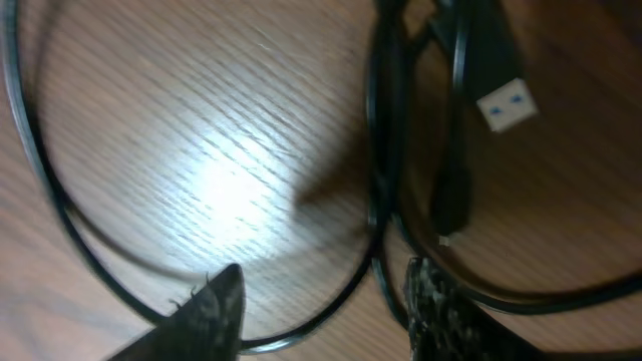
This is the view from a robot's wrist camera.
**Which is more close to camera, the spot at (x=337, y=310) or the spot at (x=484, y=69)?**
the spot at (x=484, y=69)

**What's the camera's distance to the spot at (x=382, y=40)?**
approx. 96 mm

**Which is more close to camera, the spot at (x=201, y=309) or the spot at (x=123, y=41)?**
the spot at (x=201, y=309)

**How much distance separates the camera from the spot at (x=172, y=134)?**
approx. 115 mm

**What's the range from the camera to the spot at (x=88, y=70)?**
approx. 111 mm

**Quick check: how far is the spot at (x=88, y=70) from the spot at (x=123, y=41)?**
approx. 18 mm

